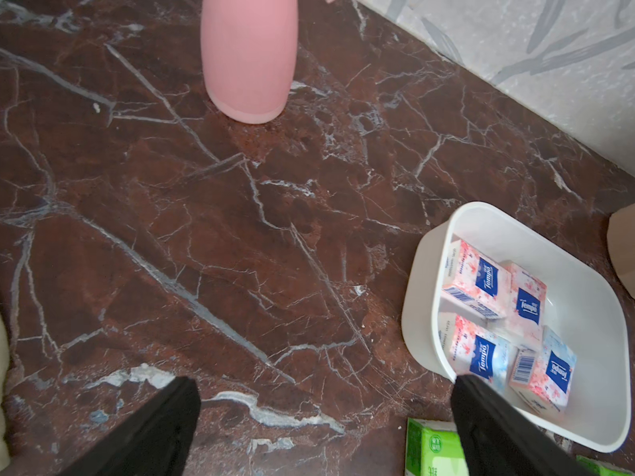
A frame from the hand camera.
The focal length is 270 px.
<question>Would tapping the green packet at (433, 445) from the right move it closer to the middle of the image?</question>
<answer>yes</answer>
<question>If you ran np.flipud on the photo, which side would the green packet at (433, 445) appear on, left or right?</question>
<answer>right</answer>
